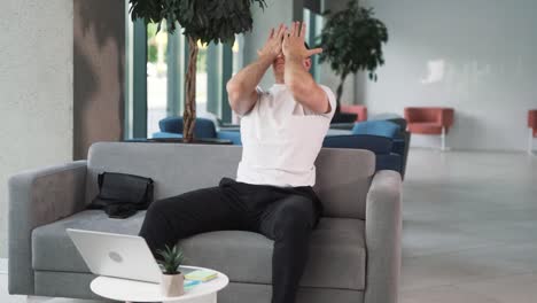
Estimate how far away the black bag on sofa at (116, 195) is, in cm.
452.7
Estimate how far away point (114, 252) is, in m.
2.883
